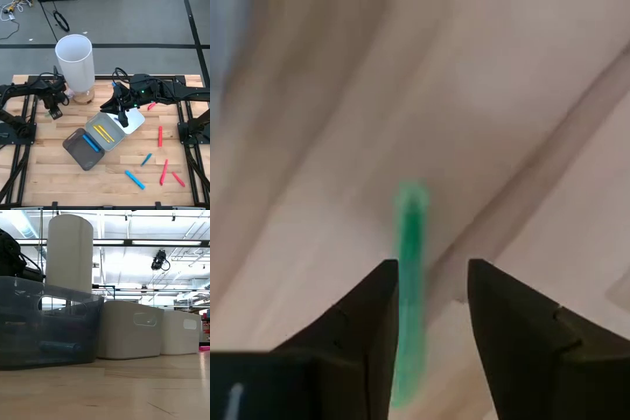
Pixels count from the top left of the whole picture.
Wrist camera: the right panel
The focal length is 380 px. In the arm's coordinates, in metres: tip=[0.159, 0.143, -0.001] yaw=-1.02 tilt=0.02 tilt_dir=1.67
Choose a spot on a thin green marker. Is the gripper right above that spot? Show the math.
Thin green marker: pixel (408, 252)
Going straight down, the gripper lands at: (433, 250)
Offset right in the picture ≈ -0.009 m
Offset up in the picture ≈ -0.001 m
Picture right, in the arm's axes = (cos(yaw), sin(yaw)) = (cos(-1.02), sin(-1.02)) = (0.523, -0.852)
Picture up, in the arm's axes = (-sin(yaw), cos(yaw)) = (0.852, 0.523)
Move = offset right × picture right + offset up × picture up = -0.009 × (0.523, -0.852) + (-0.001) × (0.852, 0.523) = (-0.006, 0.007) m
Target = tip + move = (0.159, 0.143) + (-0.006, 0.007) = (0.153, 0.150) m
Distance to move = √((-0.006)² + 0.007²) = 0.009 m
Lined up (within 0.02 m)? 0.009 < 0.02, so yes
